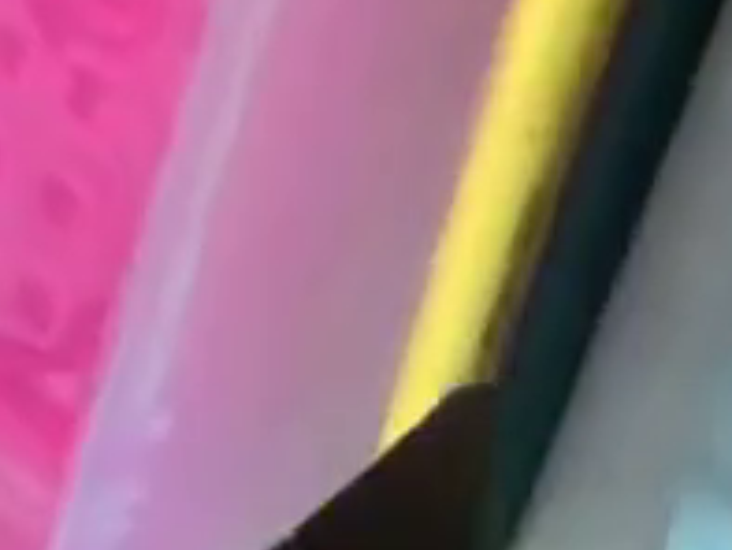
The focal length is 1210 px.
**Is it the case that point column 187, row 261 is closer to the camera than point column 678, row 514?**
no

**For this photo, is point column 544, row 328 or point column 27, row 291 closer to the camera?**
point column 544, row 328

**Let me know the depth of point column 529, row 161. (in cm) Round it.**
12cm

**ok so point column 165, row 172 and point column 499, row 94, which one is further away from the camera in this shot**
point column 165, row 172

